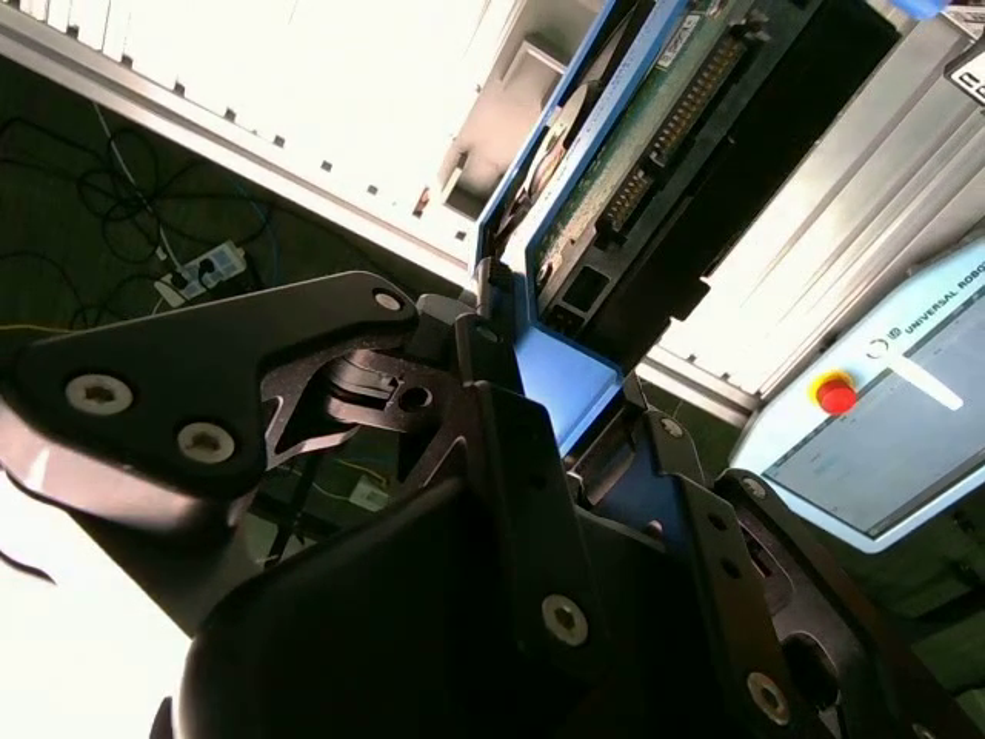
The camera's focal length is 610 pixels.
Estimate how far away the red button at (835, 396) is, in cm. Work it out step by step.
Physical span ≈ 2.9 cm
Endpoints: (820, 404), (853, 388)
Span in pixels = √((853 − 820)² + (404 − 388)²) = 37 px
Distance from the camera = focal length × physical span / span in pixels = 610 × 2.9 / 37 = 47.8 cm
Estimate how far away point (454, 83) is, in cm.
44.2
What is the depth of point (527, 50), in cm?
39.2
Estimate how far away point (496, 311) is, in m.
0.141
